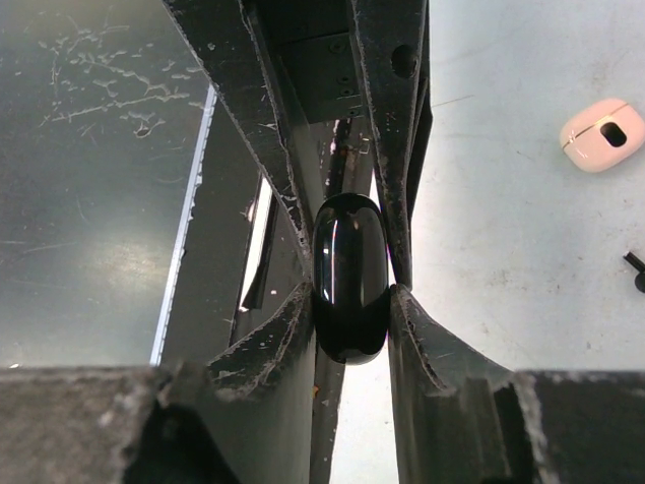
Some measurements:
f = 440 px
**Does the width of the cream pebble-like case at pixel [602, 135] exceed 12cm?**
No

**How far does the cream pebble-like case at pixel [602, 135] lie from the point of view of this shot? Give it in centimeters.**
Its depth is about 30.1cm.

